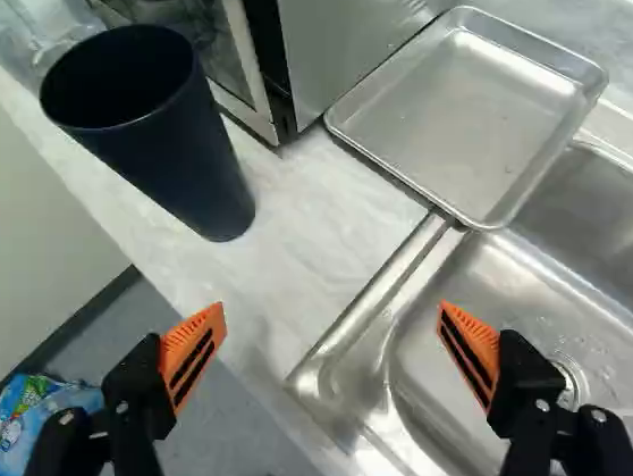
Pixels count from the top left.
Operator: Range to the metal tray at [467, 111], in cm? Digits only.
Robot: 33.9
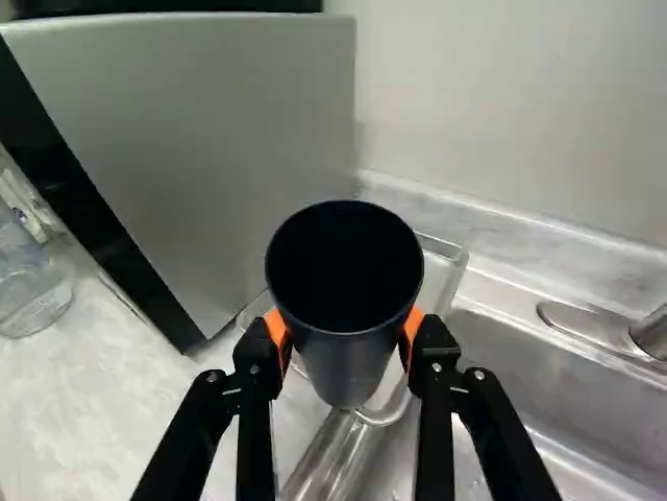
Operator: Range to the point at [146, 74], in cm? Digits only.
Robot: 15.7
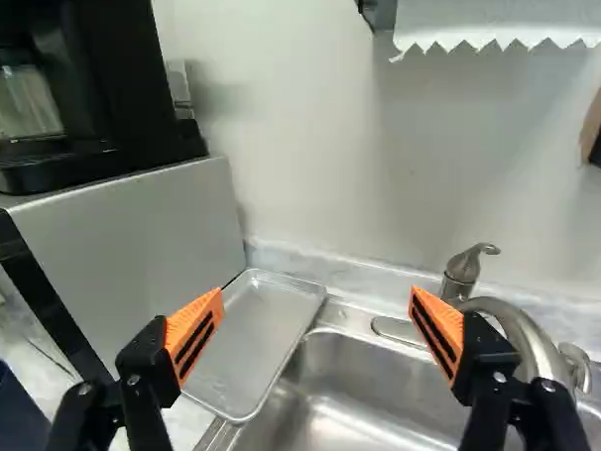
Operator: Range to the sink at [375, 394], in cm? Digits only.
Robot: 45.3
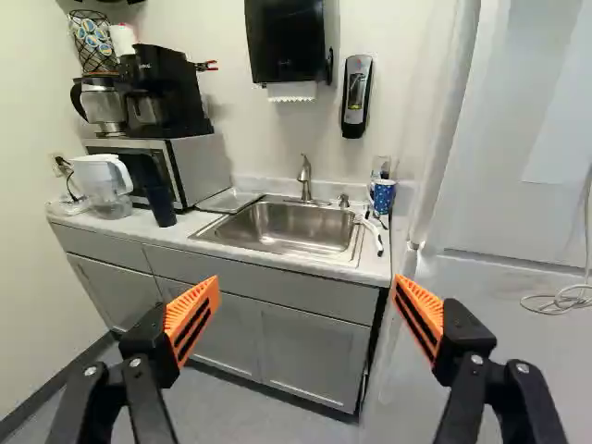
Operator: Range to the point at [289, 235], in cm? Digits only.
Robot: 109.9
